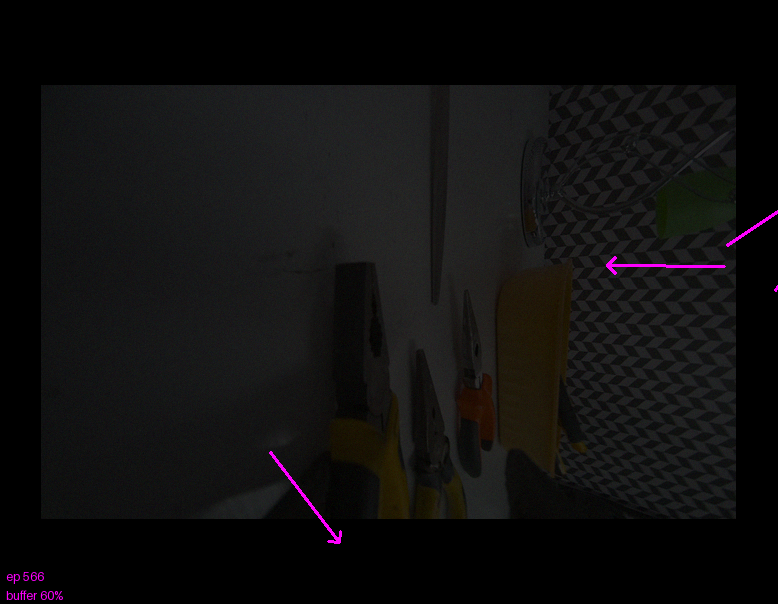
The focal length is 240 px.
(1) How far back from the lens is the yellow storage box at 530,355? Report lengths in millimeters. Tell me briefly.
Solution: I'd estimate 263 mm.
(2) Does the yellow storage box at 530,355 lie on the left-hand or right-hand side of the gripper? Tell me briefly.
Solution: Right for the yellow storage box at 530,355.
